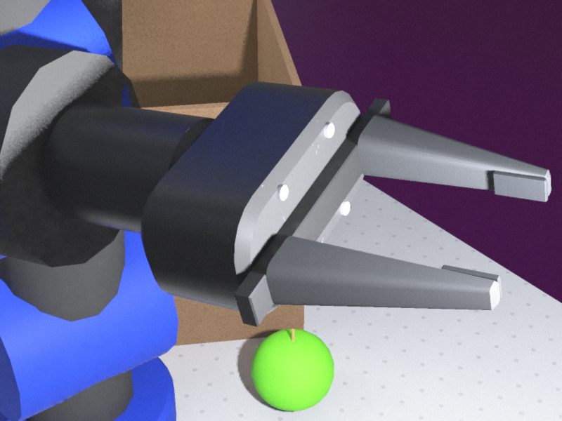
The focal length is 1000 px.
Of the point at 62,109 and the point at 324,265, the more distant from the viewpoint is the point at 62,109.
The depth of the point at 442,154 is 32.7 cm.
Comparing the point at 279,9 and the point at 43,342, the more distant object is the point at 279,9.
